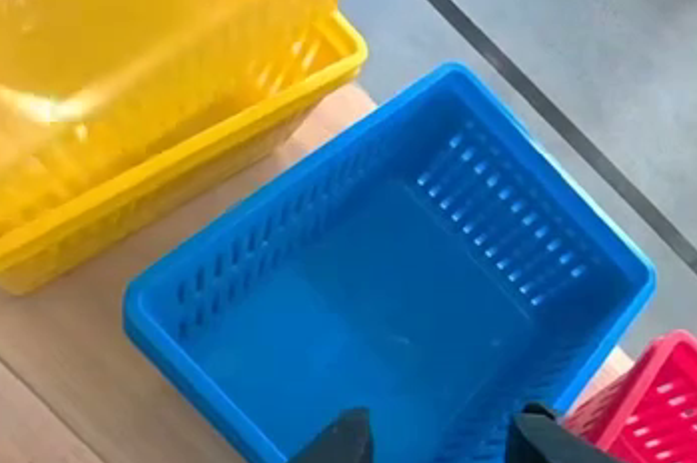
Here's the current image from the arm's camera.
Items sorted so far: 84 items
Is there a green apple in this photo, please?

No, there is no green apple in the photo.

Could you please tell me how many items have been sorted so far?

So far, 84 items have been sorted.

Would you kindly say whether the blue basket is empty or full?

It is empty.

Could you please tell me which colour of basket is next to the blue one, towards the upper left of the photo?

A yellow basket is next to the blue one on the upper left.

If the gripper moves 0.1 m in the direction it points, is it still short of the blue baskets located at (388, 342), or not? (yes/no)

yes

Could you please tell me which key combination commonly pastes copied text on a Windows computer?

Ctrl + V

